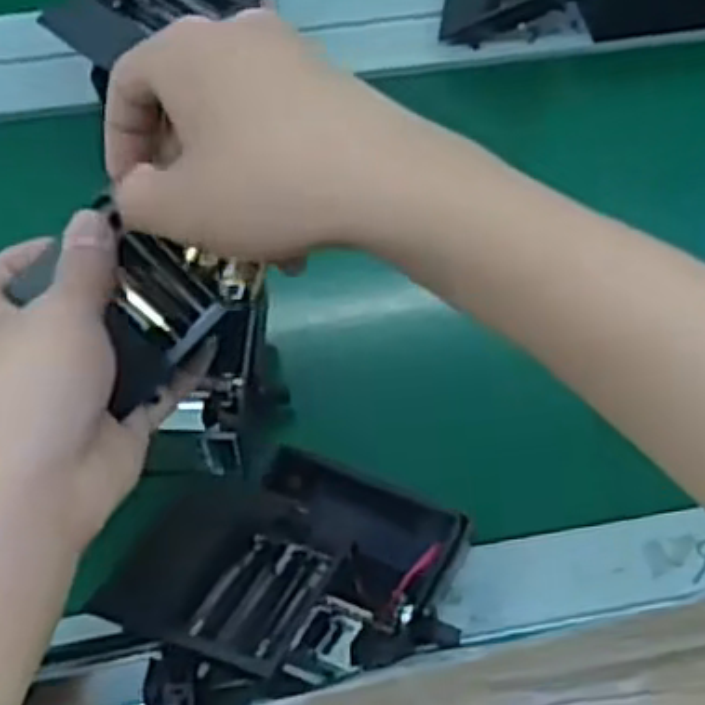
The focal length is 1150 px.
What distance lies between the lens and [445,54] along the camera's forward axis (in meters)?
0.681

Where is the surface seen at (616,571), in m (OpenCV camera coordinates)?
(0.117, 0.097, 0.503)

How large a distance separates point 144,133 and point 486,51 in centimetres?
30.5

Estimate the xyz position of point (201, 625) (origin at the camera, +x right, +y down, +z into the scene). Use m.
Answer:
(-0.056, 0.103, 0.438)

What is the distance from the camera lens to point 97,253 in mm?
448

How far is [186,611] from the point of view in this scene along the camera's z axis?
0.443 metres

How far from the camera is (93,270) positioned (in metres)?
0.440

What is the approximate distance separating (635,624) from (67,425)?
0.703 feet

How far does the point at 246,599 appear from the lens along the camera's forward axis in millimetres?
451

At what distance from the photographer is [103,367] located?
418 mm

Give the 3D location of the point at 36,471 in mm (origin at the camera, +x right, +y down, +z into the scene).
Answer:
(-103, 39, 386)

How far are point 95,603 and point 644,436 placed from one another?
8.39 inches

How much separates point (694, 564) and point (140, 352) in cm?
25.3

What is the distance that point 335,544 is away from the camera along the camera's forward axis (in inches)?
17.95

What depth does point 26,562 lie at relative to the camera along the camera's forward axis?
14.90 inches

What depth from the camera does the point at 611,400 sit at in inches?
14.44
